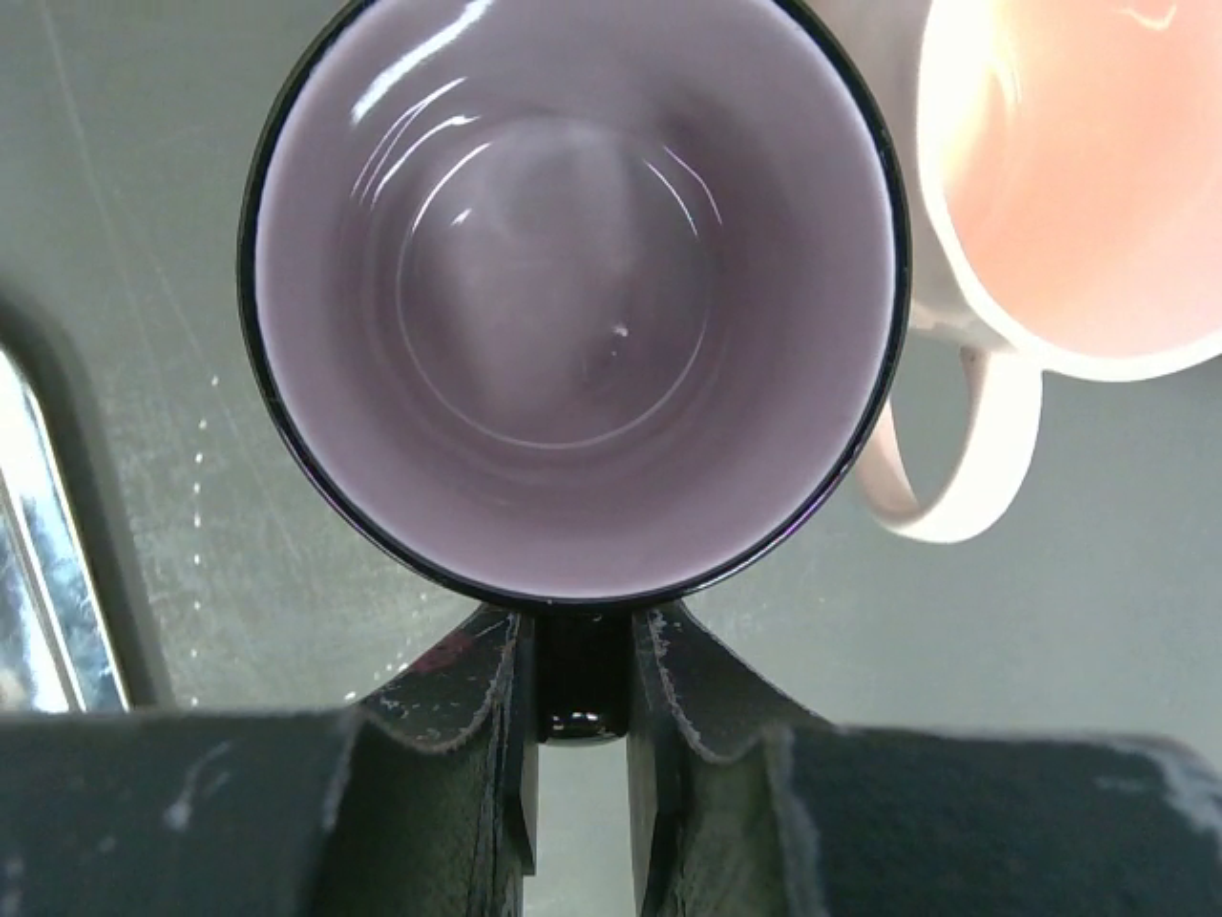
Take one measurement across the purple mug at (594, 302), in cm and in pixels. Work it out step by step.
True size ~ 8.7 cm
Endpoints: (241, 302), (904, 302)
Apparent size = 904 - 241 = 663 px
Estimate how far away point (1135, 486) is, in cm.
24.5
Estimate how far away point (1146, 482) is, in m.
0.24
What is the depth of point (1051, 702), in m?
0.27
